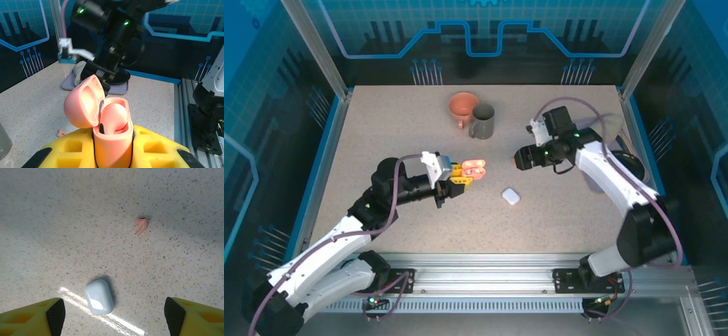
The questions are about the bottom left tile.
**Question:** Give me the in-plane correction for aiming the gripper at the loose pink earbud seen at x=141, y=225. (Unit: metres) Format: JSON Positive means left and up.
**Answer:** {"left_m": -0.045, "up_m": 0.015}

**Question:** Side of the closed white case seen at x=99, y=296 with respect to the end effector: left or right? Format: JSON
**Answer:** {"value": "left"}

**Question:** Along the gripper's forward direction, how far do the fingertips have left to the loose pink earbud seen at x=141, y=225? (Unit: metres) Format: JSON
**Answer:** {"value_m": 0.152}

